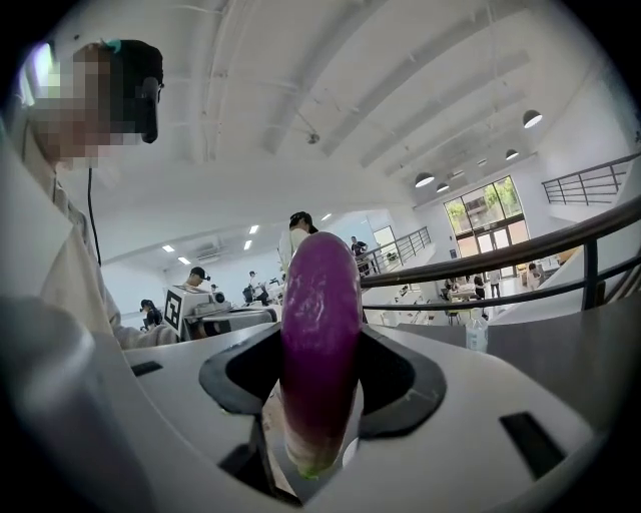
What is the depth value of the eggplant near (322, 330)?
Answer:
7.9 cm
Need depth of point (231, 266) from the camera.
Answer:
551.4 cm
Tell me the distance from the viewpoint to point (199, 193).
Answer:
190.7 cm
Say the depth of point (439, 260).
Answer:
528.1 cm
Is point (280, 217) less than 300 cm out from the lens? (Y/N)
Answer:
Y
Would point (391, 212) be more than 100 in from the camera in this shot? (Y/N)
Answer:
Y
